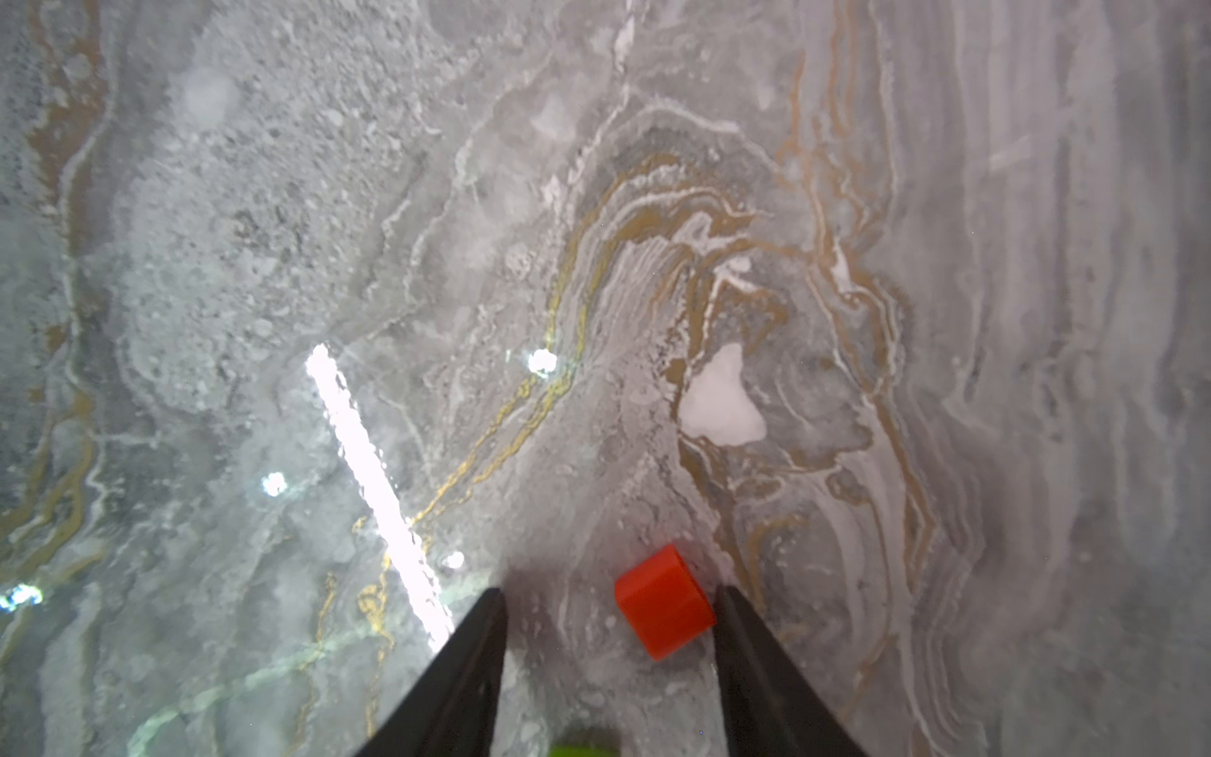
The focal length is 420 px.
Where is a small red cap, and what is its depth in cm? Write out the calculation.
Position in the image: (658, 592)
Edge pixels: (630, 624), (696, 581)
Span in pixels = √((696 − 630)² + (624 − 581)²) = 79 px
Actual span ≈ 1.7 cm
Distance = focal length × actual span / span in pixels = 420 × 1.7 / 79 = 9.0 cm
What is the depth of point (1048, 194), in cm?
9.0
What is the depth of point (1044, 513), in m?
0.10
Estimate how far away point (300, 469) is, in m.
0.10
